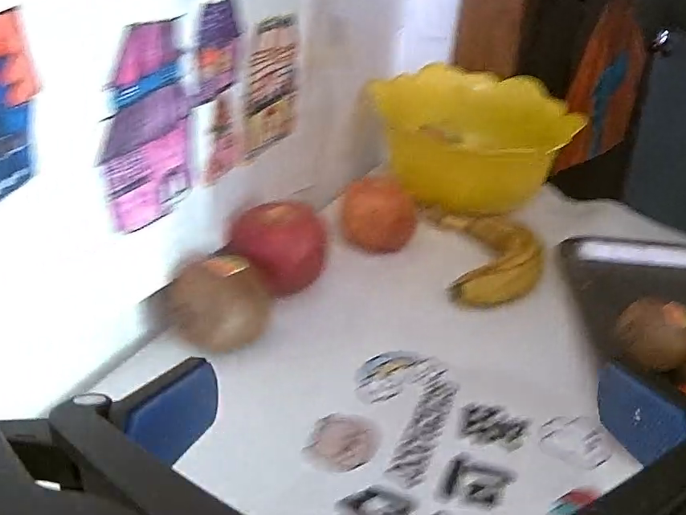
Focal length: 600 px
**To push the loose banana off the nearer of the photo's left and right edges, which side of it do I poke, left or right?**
Left

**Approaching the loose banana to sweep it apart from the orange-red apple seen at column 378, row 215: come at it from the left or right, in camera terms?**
Left

